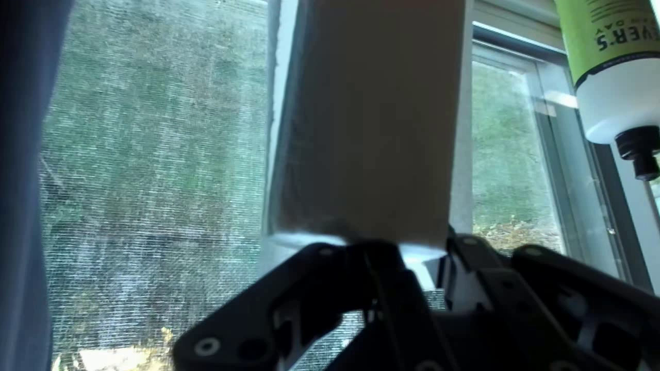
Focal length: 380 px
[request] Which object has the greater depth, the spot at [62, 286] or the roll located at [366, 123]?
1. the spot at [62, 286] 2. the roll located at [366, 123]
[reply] 1. the spot at [62, 286]
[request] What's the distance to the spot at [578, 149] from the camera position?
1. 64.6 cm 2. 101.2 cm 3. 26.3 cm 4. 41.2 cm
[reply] 4. 41.2 cm
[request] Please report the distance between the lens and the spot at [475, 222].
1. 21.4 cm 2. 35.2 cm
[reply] 2. 35.2 cm
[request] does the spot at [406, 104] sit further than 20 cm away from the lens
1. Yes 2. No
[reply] 2. No
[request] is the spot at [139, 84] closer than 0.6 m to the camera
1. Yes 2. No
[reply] 1. Yes
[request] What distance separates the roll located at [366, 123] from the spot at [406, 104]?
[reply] 1.6 cm
